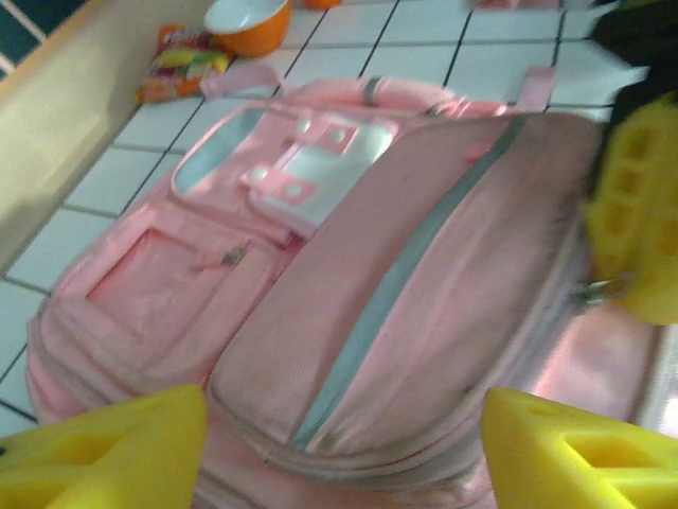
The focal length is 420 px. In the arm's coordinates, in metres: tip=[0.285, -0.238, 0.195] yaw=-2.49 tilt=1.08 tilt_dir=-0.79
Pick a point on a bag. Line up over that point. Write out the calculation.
Bag: pixel (271, 286)
Where the gripper would land: (383, 455)
Gap right in the picture ≈ -0.064 m
Gap up in the picture ≈ 0.097 m
Picture right, in the arm's axes = (cos(yaw), sin(yaw)) = (cos(-2.49), sin(-2.49)) = (-0.795, -0.606)
Picture up, in the arm's axes = (-sin(yaw), cos(yaw)) = (0.606, -0.795)
Move = gap right · picture right + gap up · picture up = -0.064 · (-0.795, -0.606) + 0.097 · (0.606, -0.795) = (0.110, -0.038) m
Target = tip + move = (0.285, -0.238) + (0.110, -0.038) = (0.395, -0.276) m
Distance to move = √(0.110² + (-0.038)²) = 0.116 m
Lined up to begin with (within 0.02 m)? 0.116 ≥ 0.02, so no
